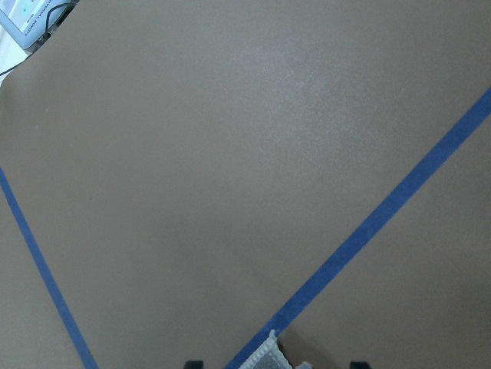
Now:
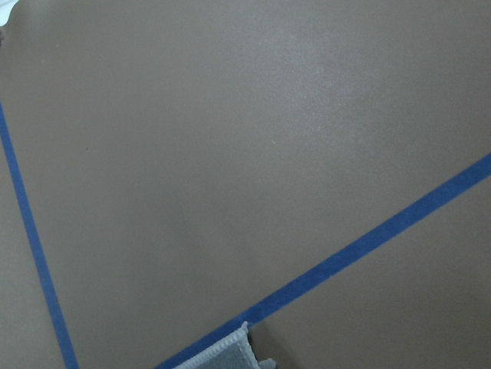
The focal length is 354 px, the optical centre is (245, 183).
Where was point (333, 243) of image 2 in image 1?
[339, 232]
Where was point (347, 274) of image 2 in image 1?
[360, 260]
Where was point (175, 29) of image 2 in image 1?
[149, 71]
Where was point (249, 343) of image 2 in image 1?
[280, 350]
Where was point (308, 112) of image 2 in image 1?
[287, 115]
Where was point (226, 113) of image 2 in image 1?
[212, 135]
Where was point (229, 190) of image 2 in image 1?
[229, 206]
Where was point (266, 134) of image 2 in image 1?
[253, 144]
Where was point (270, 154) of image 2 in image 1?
[261, 162]
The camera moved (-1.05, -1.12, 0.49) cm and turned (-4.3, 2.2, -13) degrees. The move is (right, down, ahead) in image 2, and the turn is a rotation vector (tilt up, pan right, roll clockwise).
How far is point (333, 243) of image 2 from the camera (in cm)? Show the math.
In image 1: (339, 232)
Lens distortion: small
Without the rotation = (339, 232) rotated by (4.3, -2.2, 13) degrees = (314, 223)
Parallax in y = 223 − 243 = -20 px
Pixels from centre = 223 − 183 = 40 px
Depth = (focal length × move down − pixels from centre × move ahead) ÷ parallax = (354 × (-1.12) − 40 × 0.49) ÷ (-20) = (-396.48 − 19.6) ÷ (-20) = -416.08 ÷ (-20) = 20.8 cm
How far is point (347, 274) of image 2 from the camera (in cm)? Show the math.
In image 1: (360, 260)
Lens distortion: small
Without the rotation = (360, 260) rotated by (4.3, -2.2, 13) degrees = (327, 254)
Parallax in x = 327 − 347 = -20 px
Pixels from centre = 327 − 245 = 82 px
Depth = (focal length × move right − pixels from centre × move ahead) ÷ parallax = (354 × (-1.05) − 82 × 0.49) ÷ (-20) = (-371.7 − 40.18) ÷ (-20) = -411.88 ÷ (-20) = 20.6 cm
